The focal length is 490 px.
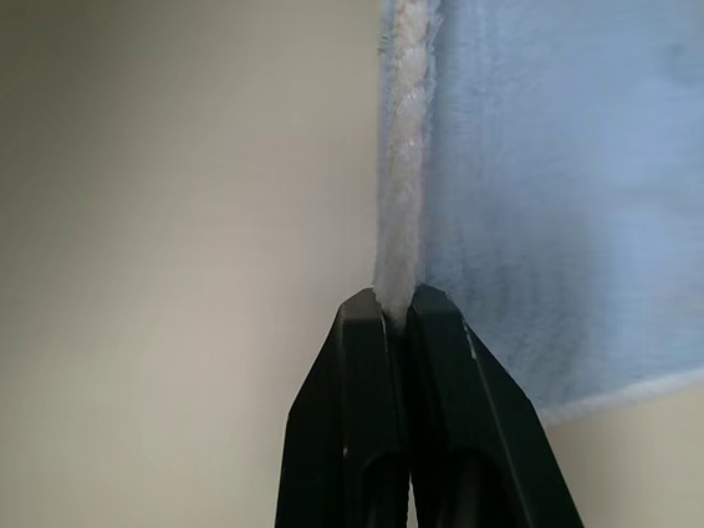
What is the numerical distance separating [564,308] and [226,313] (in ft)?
0.289

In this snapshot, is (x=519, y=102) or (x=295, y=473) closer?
(x=295, y=473)

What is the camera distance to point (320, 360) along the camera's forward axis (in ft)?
0.237

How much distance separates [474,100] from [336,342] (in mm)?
66

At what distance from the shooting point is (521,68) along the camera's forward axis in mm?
112

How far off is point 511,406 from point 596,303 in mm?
61

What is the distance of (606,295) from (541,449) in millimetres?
66

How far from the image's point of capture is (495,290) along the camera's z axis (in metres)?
0.106

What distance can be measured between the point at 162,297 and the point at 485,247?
89mm

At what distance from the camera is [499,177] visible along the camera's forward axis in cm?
10.9

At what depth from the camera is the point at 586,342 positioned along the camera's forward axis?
0.113m

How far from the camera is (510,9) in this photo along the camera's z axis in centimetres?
11.2

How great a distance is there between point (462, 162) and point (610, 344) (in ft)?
0.180

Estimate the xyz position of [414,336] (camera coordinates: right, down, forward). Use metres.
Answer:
(0.009, 0.011, 0.073)

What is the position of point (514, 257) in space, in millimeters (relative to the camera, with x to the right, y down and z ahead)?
(35, -1, 108)

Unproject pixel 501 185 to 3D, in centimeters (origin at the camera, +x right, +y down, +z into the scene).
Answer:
(3.3, -1.7, 10.9)

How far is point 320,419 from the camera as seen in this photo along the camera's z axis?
0.064 meters

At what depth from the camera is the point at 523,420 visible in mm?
63

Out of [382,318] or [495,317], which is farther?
[495,317]

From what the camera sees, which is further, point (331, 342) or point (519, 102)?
point (519, 102)

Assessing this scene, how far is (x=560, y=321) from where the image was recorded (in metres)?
0.110
